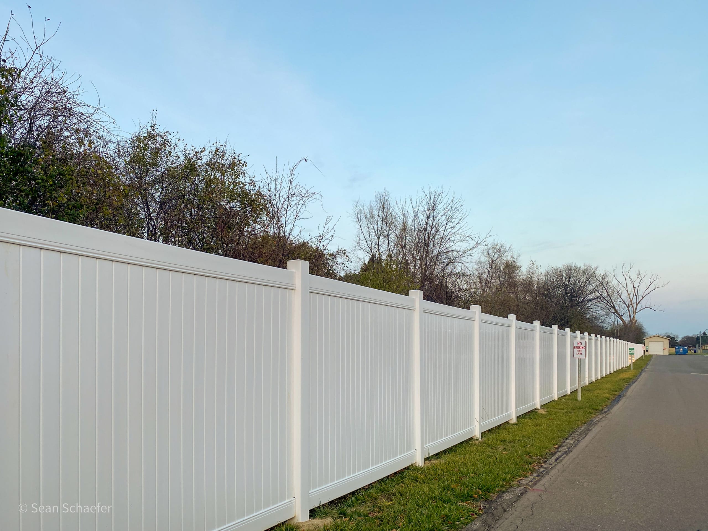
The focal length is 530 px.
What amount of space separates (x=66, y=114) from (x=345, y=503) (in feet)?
23.0

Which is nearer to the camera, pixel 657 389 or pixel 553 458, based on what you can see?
pixel 553 458

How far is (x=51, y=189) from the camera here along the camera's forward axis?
7.62 metres

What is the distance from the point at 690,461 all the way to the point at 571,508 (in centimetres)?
361

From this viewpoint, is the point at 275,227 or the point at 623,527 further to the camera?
the point at 275,227

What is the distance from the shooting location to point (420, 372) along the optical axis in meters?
7.23

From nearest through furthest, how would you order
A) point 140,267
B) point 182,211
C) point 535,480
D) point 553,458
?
point 140,267, point 535,480, point 553,458, point 182,211

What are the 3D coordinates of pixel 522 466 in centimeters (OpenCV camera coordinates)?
(234, 279, 741)

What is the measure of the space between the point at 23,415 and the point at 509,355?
33.1 feet

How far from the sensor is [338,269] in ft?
58.9

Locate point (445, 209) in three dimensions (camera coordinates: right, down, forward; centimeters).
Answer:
(385, -236, 2234)

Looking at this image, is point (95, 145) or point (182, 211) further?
point (182, 211)

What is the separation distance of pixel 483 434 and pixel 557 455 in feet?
5.37

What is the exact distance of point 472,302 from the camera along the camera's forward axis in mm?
26562

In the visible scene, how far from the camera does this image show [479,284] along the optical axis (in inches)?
1288

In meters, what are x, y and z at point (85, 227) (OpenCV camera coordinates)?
(-1.55, -0.22, 3.09)

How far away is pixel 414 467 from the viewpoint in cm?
708

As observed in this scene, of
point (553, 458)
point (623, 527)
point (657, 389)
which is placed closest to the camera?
point (623, 527)

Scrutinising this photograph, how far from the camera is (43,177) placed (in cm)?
746

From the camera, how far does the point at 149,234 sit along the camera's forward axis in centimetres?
1095

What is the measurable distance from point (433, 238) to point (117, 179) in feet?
49.7

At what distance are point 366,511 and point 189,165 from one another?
28.1 feet

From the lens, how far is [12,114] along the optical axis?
301 inches
